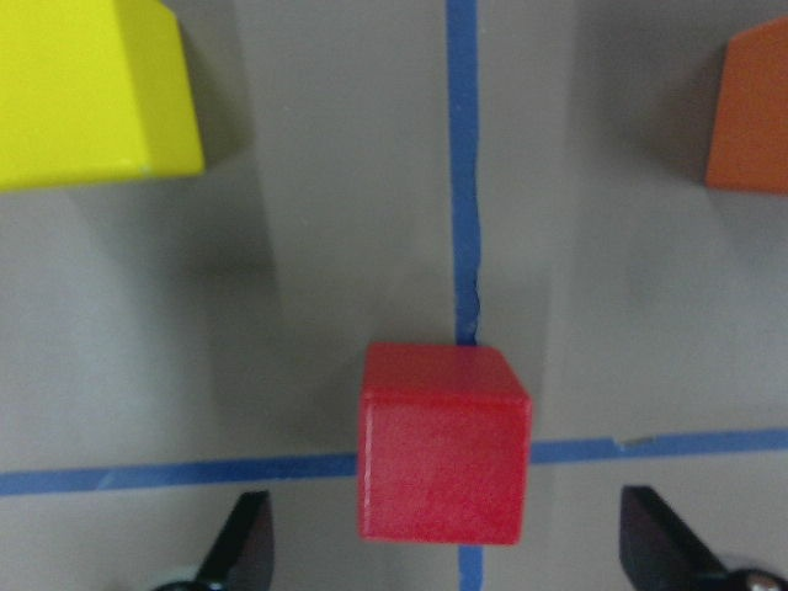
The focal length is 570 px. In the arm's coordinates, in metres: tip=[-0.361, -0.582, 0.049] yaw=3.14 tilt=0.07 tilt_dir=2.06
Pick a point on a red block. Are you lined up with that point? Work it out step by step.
Red block: at (446, 443)
Spot straight below the gripper: (439, 493)
Offset right in the picture ≈ 0.002 m
Offset up in the picture ≈ 0.016 m
Picture right, in the arm's axes = (cos(yaw), sin(yaw)) = (cos(3.14), sin(3.14)) = (-1.000, 0.002)
Picture up, in the arm's axes = (-sin(yaw), cos(yaw)) = (-0.002, -1.000)
Move = offset right × picture right + offset up × picture up = 0.002 × (-1.000, 0.002) + 0.016 × (-0.002, -1.000) = (-0.002, -0.016) m
New position = tip + move = (-0.361, -0.582) + (-0.002, -0.016) = (-0.363, -0.598) m
Distance to move = √((-0.002)² + (-0.016)²) = 0.016 m
Lined up (within 0.02 m)? 0.016 < 0.02, so yes
